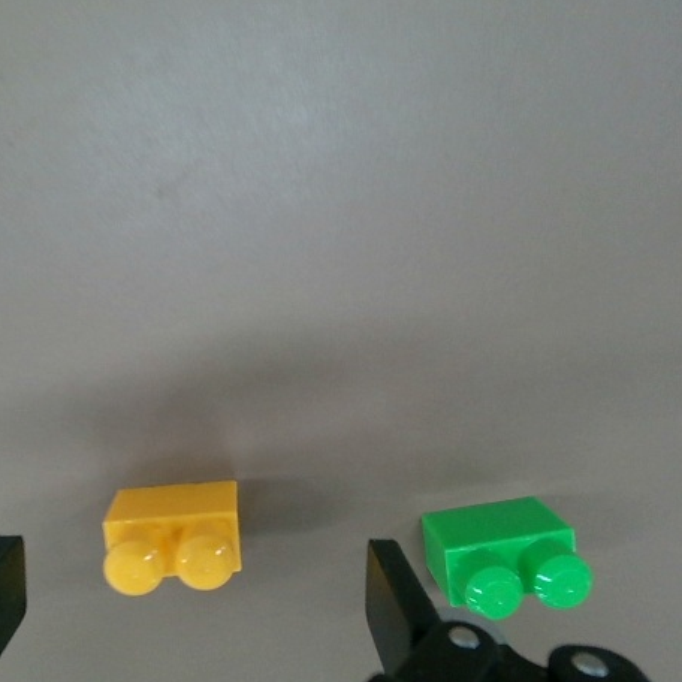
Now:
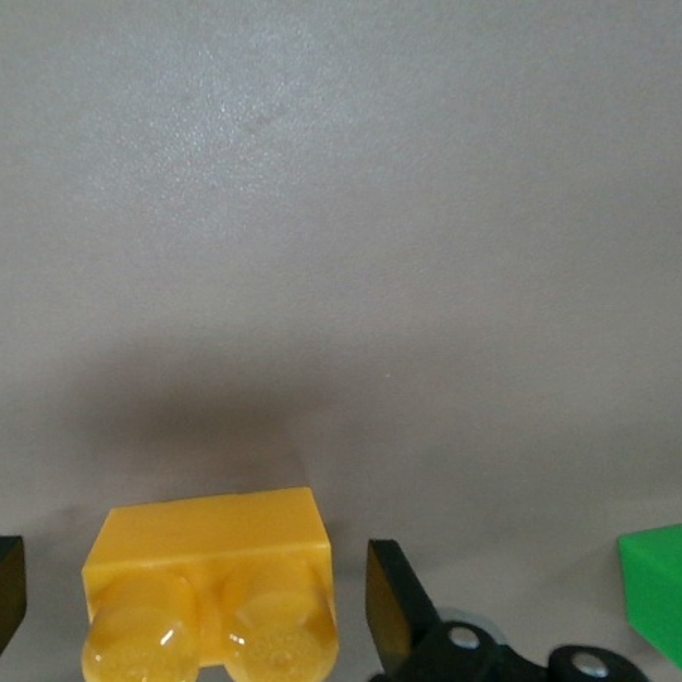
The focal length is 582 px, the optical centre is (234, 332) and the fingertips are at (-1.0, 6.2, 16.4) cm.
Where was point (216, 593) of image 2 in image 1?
[175, 536]
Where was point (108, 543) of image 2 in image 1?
[118, 509]
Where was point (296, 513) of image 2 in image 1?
[224, 495]
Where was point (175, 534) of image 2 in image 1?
[155, 506]
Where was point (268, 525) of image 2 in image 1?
[207, 502]
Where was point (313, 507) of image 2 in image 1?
[234, 492]
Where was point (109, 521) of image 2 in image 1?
[118, 496]
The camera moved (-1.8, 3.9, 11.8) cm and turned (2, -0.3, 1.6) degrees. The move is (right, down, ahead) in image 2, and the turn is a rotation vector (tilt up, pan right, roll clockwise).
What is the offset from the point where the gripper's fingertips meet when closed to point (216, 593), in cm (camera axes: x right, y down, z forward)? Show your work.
In image 1: (175, 536)
Lens distortion: small
Without the rotation = (175, 536) rotated by (-2, 0.3, -1.6) degrees = (183, 561)
Shift in x = 183 - 216 = -33 px
Pixels from centre = 183 - 234 = -51 px
Depth = (focal length × move right - pixels from centre × move ahead) / shift = (582 × (-1.8) - (-51) × 11.8) / (-33) = (-1047.6 - (-601.8)) / (-33) = -445.8 / (-33) = 13.5 cm
Right of the camera = (x - centre x) × depth / focal length = (216 - 234) × 13.5 / 582 = -0.4 cm
Down from the camera = (y - centre y) × depth / focal length = (593 - 332) × 13.5 / 582 = 6.1 cm
From the fingertips = (right, down, depth) - fingertips = (-0.4, 6.1, 13.5) - (-1.0, 6.2, 16.4) = (0.6, -0.1, -2.9) cm
Would closing now pinch that exact spot? maybe
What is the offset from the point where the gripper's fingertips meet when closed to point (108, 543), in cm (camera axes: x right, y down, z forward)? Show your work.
In image 1: (118, 509)
Lens distortion: small
Without the rotation = (118, 509) rotated by (-2, 0.3, -1.6) degrees = (125, 534)
Shift in x = 125 - 108 = 17 px
Pixels from centre = 125 - 234 = -109 px
Depth = (focal length × move right - pixels from centre × move ahead) / shift = (582 × (-1.8) - (-109) × 11.8) / 17 = (-1047.6 - (-1286.2)) / 17 = 238.6 / 17 = 14.0 cm
Right of the camera = (x - centre x) × depth / focal length = (108 - 234) × 14.0 / 582 = -3.0 cm
Down from the camera = (y - centre y) × depth / focal length = (543 - 332) × 14.0 / 582 = 5.1 cm
From the fingertips = (right, down, depth) - fingertips = (-3.0, 5.1, 14.0) - (-1.0, 6.2, 16.4) = (-2.0, -1.1, -2.4) cm
Would closing now pinch that exact spot? maybe
